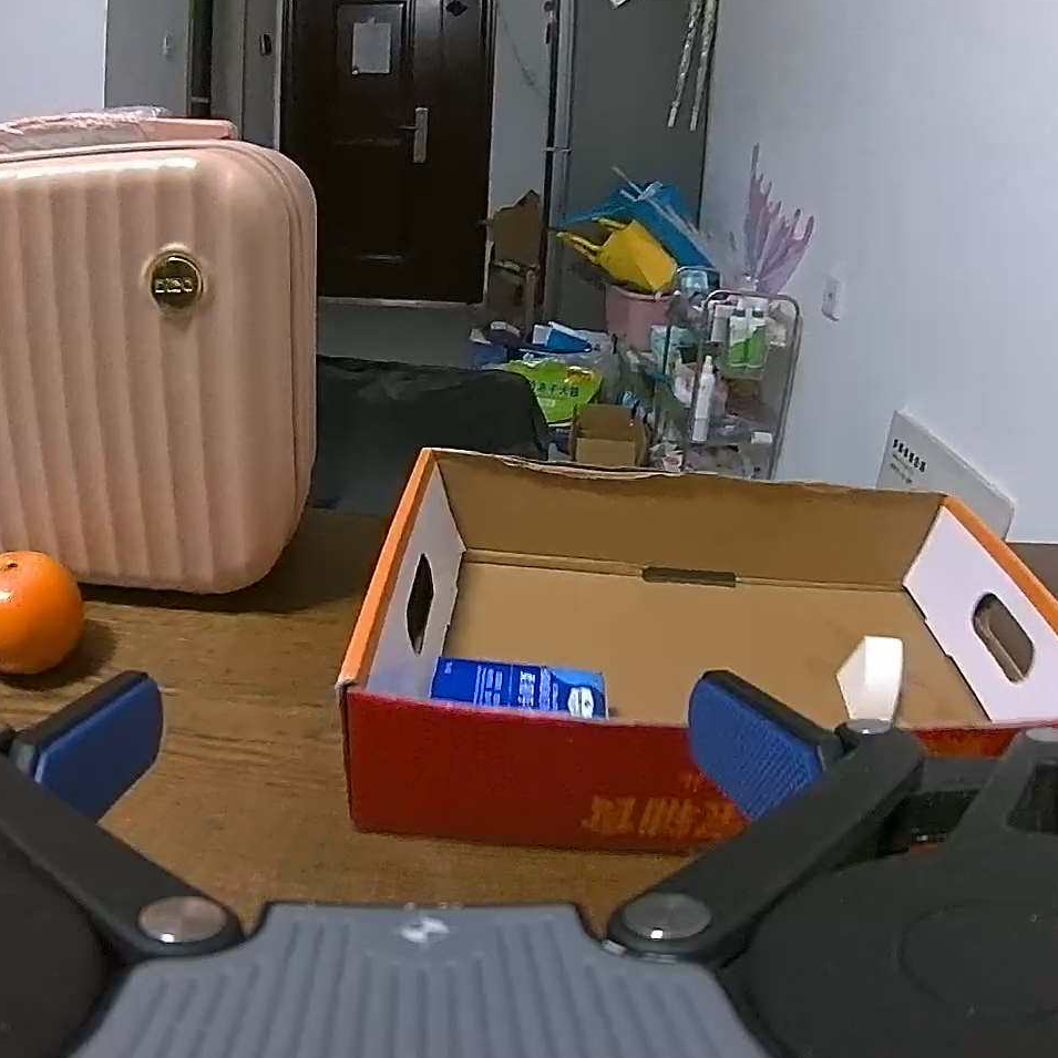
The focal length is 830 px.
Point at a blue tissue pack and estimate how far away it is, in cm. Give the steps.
Position in the image: (478, 682)
Endpoints: (433, 675), (604, 696)
Span in pixels = √((604 - 433)² + (696 - 675)²) = 172 px
True span ≈ 7.3 cm
Distance = focal length × true span / span in pixels = 830 × 7.3 / 172 = 35.2 cm
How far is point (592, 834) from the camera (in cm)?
27.9
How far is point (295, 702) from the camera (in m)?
0.364
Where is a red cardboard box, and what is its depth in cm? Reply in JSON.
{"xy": [644, 577], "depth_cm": 47.8}
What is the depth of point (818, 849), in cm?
6.8
